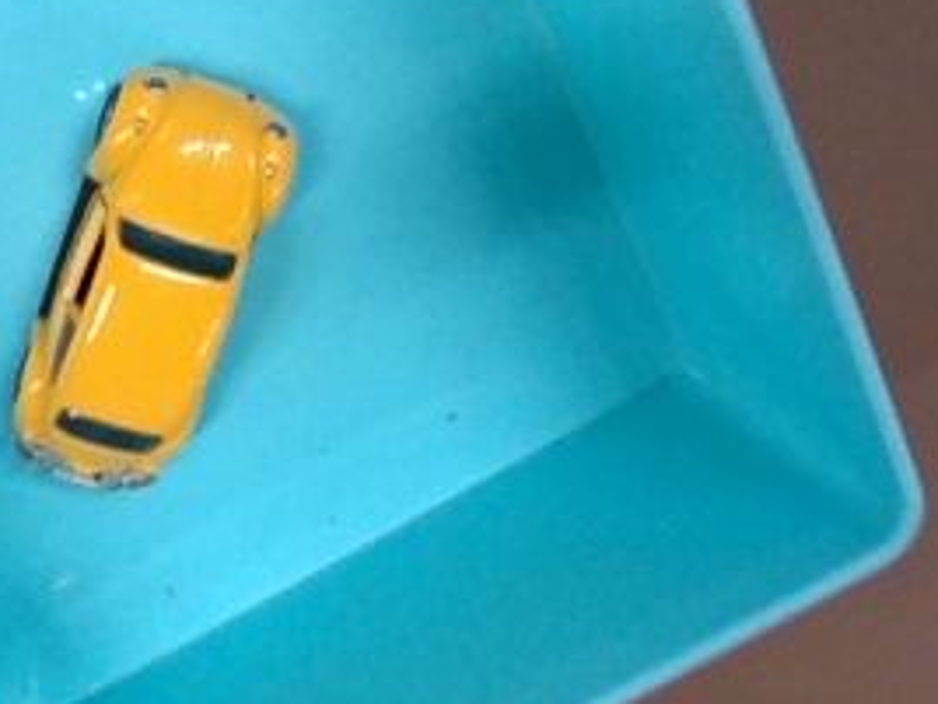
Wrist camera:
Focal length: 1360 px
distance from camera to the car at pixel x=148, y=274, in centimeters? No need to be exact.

roughly 32 centimeters

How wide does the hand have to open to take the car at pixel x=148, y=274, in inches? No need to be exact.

roughly 2 inches

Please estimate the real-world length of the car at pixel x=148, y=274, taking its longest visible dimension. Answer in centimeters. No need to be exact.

roughly 11 centimeters

